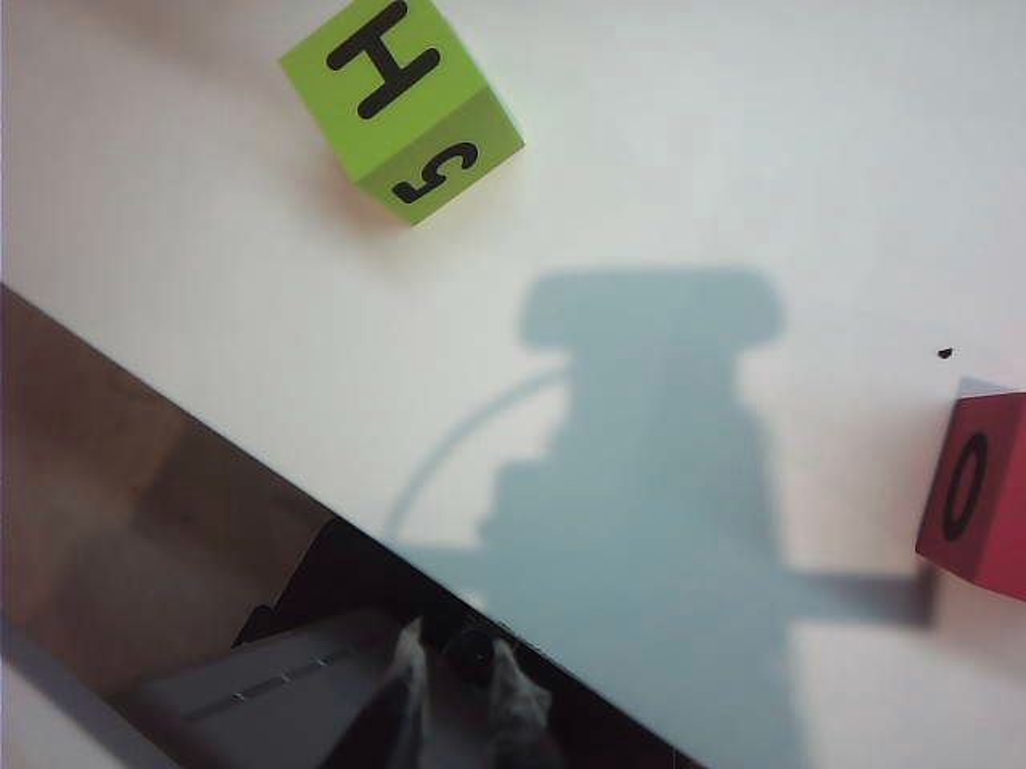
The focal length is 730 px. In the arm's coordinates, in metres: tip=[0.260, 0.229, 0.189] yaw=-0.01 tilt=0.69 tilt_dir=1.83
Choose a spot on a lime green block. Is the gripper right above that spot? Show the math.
Lime green block: at (403, 104)
Where the gripper would land: (601, 544)
Gap right in the picture: about -0.054 m
Gap up in the picture: about 0.135 m
Picture right, in the arm's axes = (cos(yaw), sin(yaw)) = (cos(-0.01), sin(-0.01)) = (1.000, -0.010)
Picture up, in the arm's axes = (-sin(yaw), cos(yaw)) = (0.010, 1.000)
Move = gap right * picture right + gap up * picture up = -0.054 * (1.000, -0.010) + 0.135 * (0.010, 1.000) = (-0.053, 0.136) m
New position = tip + move = (0.260, 0.229) + (-0.053, 0.136) = (0.207, 0.365) m
Distance to move = sqrt((-0.053)^2 + 0.136^2) = 0.146 m
Lined up (within 0.02 m)? 0.146 >= 0.02, so no
